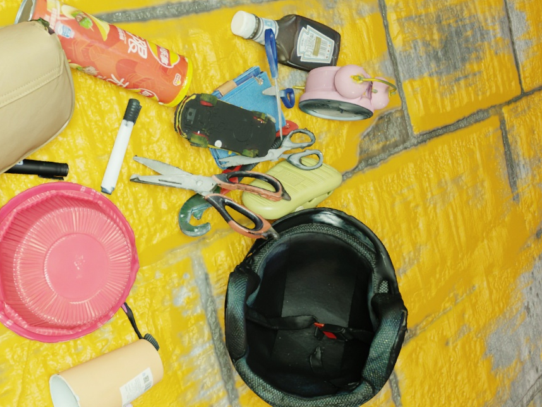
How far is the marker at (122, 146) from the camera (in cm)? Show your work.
Opposite edges: (135, 99), (105, 193)
Actual size across the line of sight ≈ 12.7 cm
Apparent size = √((135 − 105)² + (193 − 99)²) = 99 px
Focal length ≈ 580 px
Depth = focal length × actual size ÷ apparent size = 580 × 12.7 ÷ 99 = 74.4 cm
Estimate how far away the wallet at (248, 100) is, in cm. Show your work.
Opposite edges: (259, 66), (221, 168)
Actual size across the line of sight ≈ 15.9 cm
Apparent size = √((259 − 221)² + (168 − 66)²) = 109 px
Depth = focal length × actual size ÷ apparent size = 580 × 15.9 ÷ 109 = 84.6 cm
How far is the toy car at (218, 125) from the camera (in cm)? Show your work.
Opposite edges: (174, 114), (275, 134)
Actual size across the line of sight ≈ 14.1 cm
Apparent size = √((275 − 174)² + (134 − 114)²) = 103 px
Depth = focal length × actual size ÷ apparent size = 580 × 14.1 ÷ 103 = 79.4 cm
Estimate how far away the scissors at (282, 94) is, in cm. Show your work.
Opposite edges: (270, 28), (287, 134)
Actual size across the line of sight ≈ 15.6 cm
Apparent size = √((287 − 270)² + (134 − 28)²) = 107 px
Depth = focal length × actual size ÷ apparent size = 580 × 15.6 ÷ 107 = 84.6 cm
